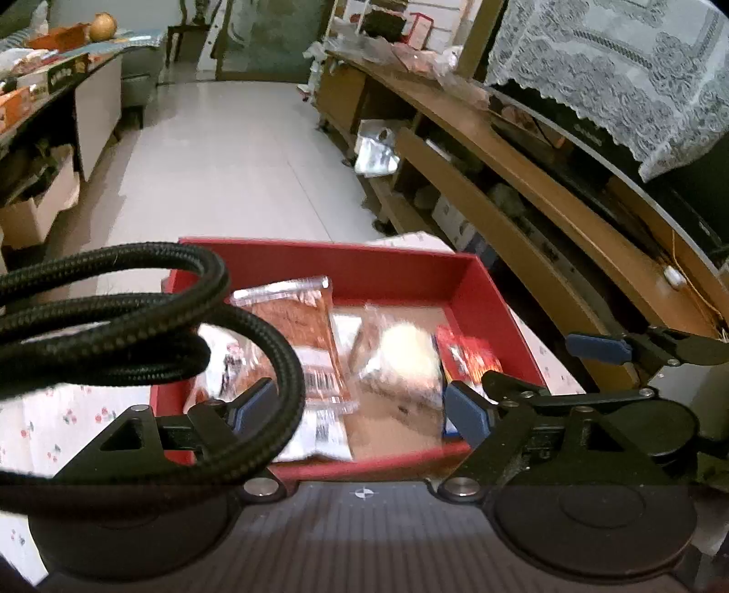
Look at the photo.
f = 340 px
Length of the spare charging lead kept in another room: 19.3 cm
[request] Checking: how far is the red box @ (483, 301) from my camera right now?
[reply] 31.4 centimeters
[request] Tell me if the point at (323, 58) is farther away than the point at (156, 78). (yes/no)
[reply] yes
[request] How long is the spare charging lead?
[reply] 19.3 cm
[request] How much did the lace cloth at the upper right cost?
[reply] The photo can't show what the lace cloth cost.
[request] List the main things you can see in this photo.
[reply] A black gripper, a black ribbed cable, a red-sided open container holding several packages, a floral-patterned cloth, a wooden cabinet, a lace cloth over a dark screen, a cluttered table on the left and a pale shiny floor.
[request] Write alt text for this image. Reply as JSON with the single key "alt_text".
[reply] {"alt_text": "A black gripper above an open red-sided container of packaged items, in a room with a pale floor and wooden furniture."}
